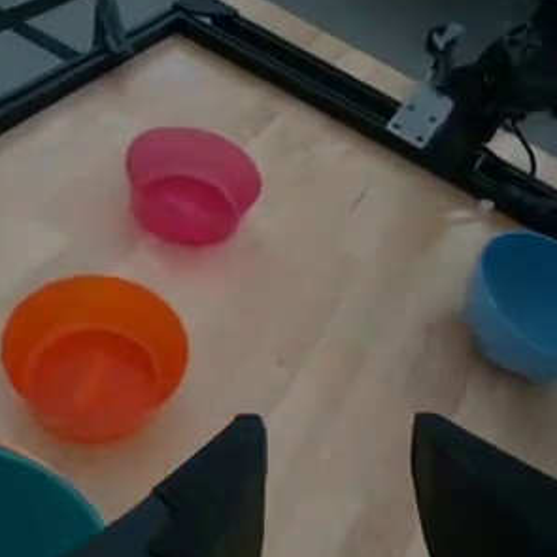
> How wide does the hand have to open to take the orange bowl at 93,346 in millimeters?
113 millimetres, roughly.
> Report the point-to-point distance between the orange bowl at 93,346 and the blue bowl at 542,304. Measure in millimeters.
About 411 millimetres.
> Which one is less deep in the scene, the blue bowl at 542,304 or the orange bowl at 93,346?
Pretty sure it's the orange bowl.
